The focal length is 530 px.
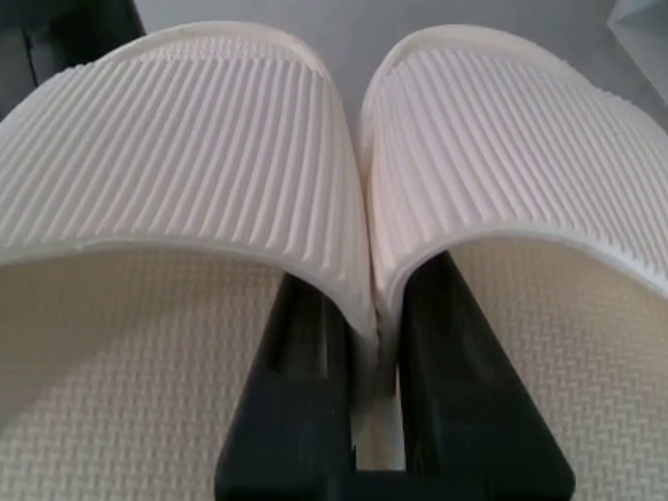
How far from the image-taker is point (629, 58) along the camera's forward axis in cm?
66.7

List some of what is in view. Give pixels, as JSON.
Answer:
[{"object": "cream slippers", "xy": [217, 167]}]

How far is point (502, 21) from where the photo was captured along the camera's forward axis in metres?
0.794

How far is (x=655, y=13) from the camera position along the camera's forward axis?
57.7 cm

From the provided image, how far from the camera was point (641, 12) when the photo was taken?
1.926ft
